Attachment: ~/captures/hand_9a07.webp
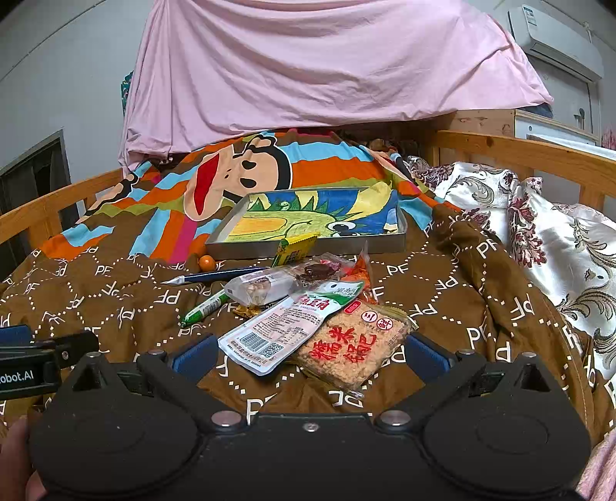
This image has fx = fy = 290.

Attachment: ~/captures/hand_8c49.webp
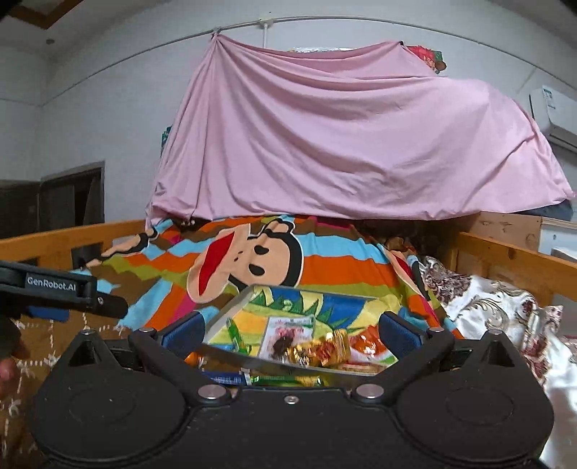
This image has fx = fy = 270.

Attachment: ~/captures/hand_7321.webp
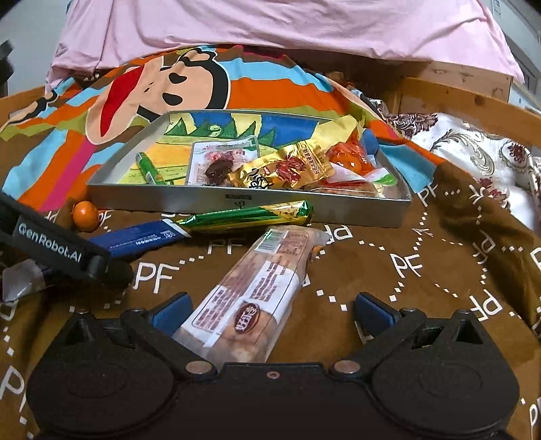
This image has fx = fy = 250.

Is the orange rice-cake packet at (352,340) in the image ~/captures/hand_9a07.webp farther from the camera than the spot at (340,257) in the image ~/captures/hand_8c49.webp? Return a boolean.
False
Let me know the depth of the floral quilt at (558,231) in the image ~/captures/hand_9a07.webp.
0.257 m.
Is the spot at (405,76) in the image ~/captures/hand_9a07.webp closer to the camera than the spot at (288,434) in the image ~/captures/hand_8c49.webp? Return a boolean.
False
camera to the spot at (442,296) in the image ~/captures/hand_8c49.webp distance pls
0.538 m.
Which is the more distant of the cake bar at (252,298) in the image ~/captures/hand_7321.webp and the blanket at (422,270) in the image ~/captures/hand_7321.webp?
The blanket.
